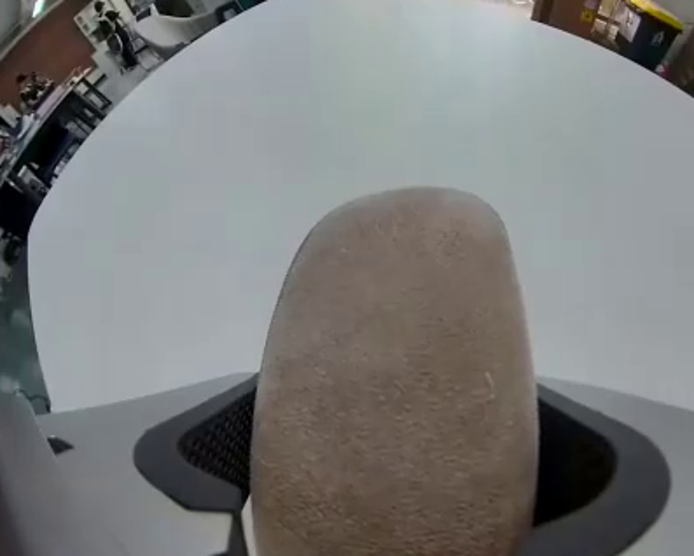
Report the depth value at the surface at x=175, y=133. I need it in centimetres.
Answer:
Depth: 22.2 centimetres.
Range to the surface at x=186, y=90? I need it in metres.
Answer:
Approximately 0.249 metres.
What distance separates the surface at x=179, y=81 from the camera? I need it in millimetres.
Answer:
About 262 millimetres from the camera.
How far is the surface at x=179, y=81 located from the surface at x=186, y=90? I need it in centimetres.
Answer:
About 4.0 centimetres, straight-line.
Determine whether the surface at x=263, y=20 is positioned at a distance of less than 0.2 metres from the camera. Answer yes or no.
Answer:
No
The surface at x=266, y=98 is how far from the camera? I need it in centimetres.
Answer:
The depth is 21.3 centimetres.
